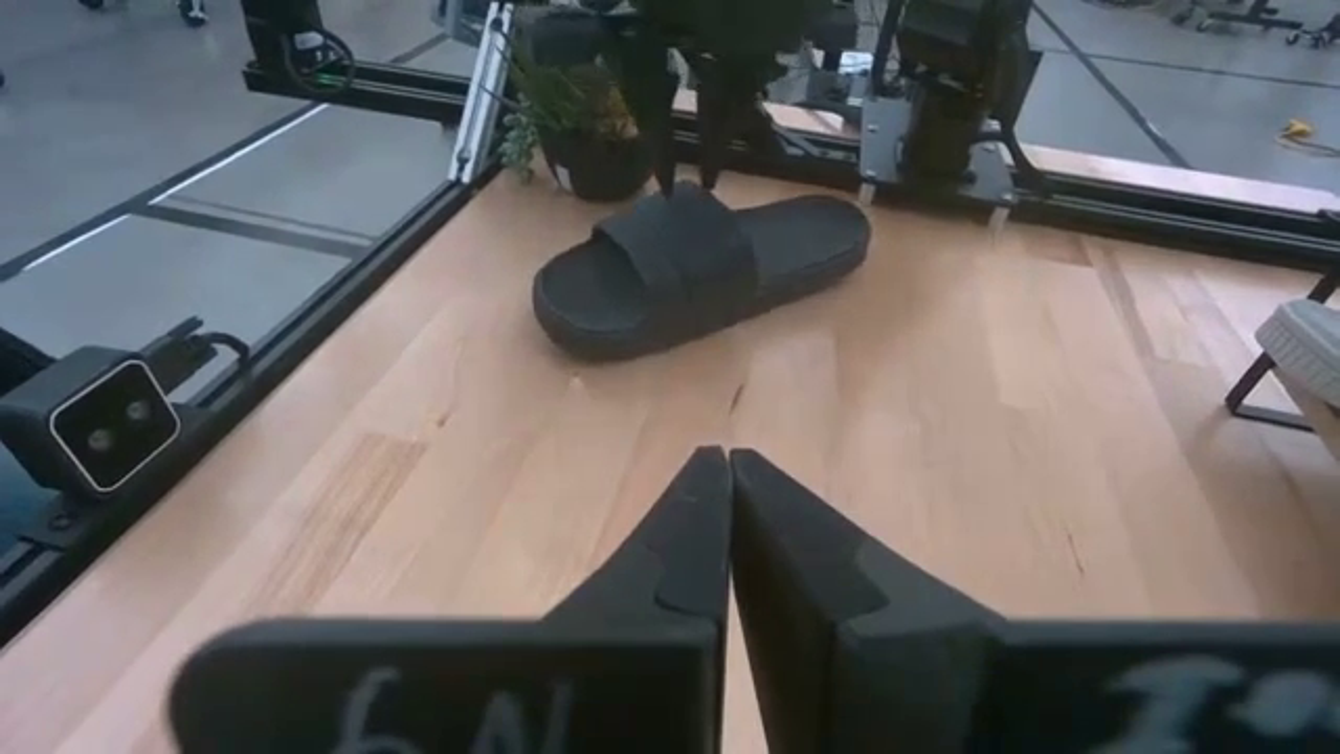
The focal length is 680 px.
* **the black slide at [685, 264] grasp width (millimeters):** 84
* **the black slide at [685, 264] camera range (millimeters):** 371
